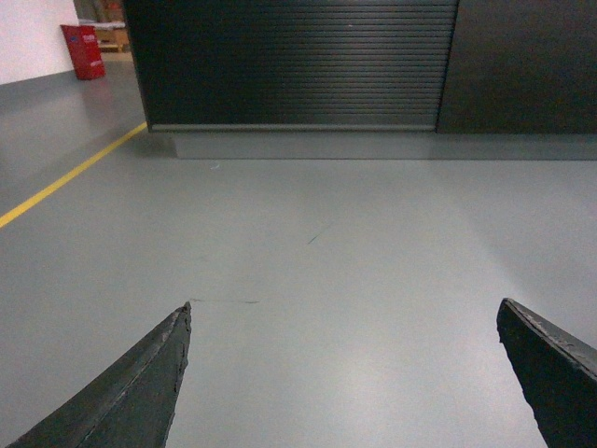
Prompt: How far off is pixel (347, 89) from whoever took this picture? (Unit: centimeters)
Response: 169.5

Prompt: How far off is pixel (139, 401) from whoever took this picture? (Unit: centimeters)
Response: 7.5

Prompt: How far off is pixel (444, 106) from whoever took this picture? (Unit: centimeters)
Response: 168.6

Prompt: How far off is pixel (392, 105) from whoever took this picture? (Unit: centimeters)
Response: 171.2

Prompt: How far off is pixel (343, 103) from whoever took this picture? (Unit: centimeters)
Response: 172.3

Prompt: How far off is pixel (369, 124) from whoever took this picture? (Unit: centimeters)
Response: 178.0

